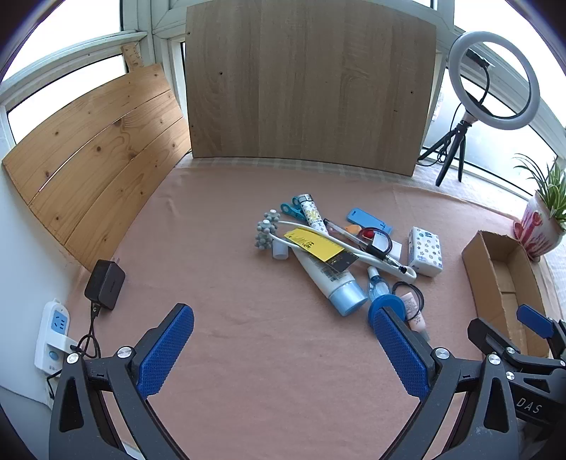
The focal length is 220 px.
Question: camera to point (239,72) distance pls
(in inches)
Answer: 14.5 in.

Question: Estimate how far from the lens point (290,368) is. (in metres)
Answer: 0.214 m.

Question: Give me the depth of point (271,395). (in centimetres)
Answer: 19.3 cm.

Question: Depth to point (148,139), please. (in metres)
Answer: 0.390 m.

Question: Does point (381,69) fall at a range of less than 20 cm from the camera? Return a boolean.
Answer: False

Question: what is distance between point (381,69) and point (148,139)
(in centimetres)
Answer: 53.3 cm.

